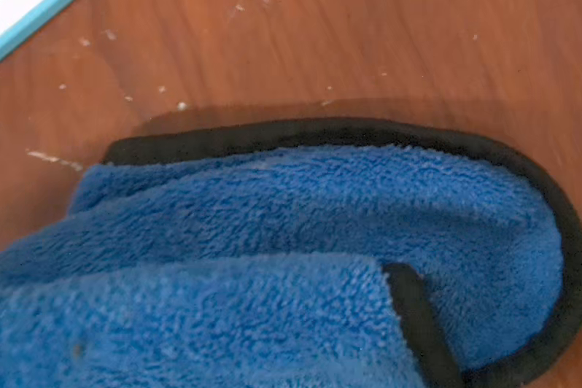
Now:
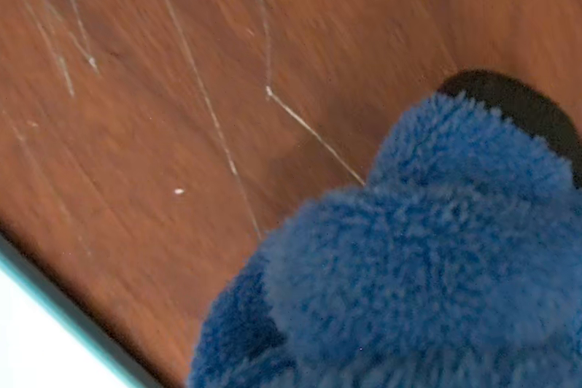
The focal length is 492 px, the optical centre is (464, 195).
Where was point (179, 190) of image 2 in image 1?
out of view
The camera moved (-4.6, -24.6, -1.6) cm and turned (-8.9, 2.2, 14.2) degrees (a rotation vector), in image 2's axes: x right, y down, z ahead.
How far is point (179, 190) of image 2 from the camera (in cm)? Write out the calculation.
Match in image 1: out of view, so can't triangulate
Estimated depth: about 11.3 cm
